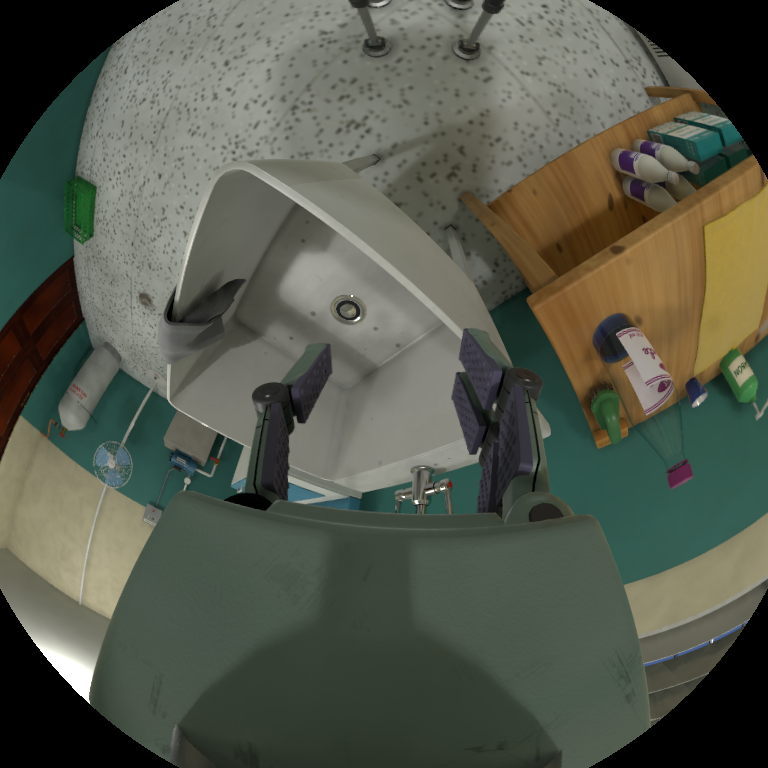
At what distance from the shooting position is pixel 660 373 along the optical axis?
0.181 meters

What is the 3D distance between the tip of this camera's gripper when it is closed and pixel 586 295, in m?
0.305

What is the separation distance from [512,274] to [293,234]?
959 mm

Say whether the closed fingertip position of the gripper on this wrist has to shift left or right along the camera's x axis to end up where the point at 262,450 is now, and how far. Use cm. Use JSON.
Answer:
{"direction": "left", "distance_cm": 4.1}

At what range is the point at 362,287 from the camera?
567mm

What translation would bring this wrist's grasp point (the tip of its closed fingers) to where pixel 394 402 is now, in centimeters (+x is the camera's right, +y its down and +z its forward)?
(2.1, 5.0, 50.5)

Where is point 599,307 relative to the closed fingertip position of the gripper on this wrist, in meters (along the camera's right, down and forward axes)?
(0.289, -0.100, 0.132)

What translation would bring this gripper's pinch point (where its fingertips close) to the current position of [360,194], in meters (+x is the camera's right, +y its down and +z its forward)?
(-0.037, -0.253, 0.161)

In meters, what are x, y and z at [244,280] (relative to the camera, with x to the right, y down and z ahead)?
(-0.219, -0.163, 0.350)

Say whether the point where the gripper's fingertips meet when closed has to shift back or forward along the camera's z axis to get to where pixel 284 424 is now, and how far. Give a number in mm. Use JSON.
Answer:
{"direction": "back", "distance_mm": 41}

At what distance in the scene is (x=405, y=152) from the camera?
678 millimetres

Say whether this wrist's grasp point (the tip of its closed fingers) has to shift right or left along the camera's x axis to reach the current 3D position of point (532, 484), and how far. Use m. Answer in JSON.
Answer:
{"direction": "right", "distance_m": 0.030}

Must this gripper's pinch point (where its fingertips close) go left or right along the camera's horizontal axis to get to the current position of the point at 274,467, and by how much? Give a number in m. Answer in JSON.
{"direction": "left", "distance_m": 0.035}

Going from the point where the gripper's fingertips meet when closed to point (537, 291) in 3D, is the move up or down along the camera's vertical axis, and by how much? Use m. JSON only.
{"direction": "up", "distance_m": 0.118}

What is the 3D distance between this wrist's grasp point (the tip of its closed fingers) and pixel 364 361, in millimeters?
631

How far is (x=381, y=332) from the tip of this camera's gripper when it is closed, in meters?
0.551

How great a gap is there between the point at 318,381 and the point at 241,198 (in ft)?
0.856

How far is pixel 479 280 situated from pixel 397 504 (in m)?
0.987

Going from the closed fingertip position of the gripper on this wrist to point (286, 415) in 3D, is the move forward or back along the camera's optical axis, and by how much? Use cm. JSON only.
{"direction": "back", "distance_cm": 3.2}

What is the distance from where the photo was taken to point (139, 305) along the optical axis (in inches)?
49.39
